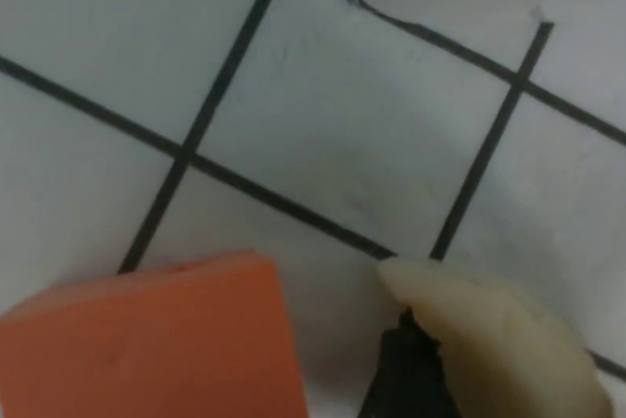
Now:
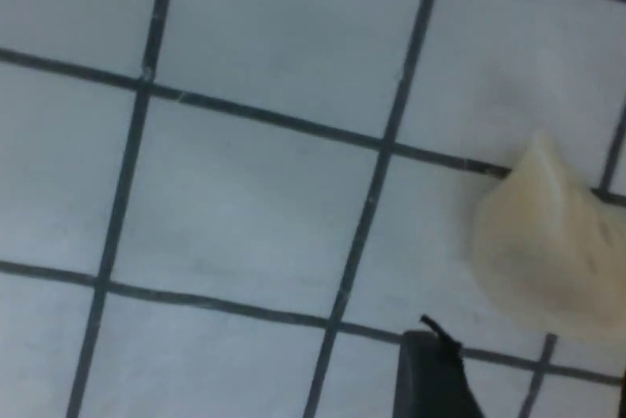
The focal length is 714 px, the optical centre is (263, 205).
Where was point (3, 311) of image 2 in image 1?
out of view
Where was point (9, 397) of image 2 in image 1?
out of view
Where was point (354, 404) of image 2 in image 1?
out of view
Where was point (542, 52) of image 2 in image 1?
out of view
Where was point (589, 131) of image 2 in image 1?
out of view
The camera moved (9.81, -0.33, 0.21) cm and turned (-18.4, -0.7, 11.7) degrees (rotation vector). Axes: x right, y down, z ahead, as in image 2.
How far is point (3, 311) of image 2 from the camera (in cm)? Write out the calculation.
Same point in image 1: out of view, so can't triangulate
Depth by eye ≈ 14.0 cm
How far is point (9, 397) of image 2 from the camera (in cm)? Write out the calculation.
Same point in image 1: out of view, so can't triangulate
Depth by eye ≈ 14.4 cm
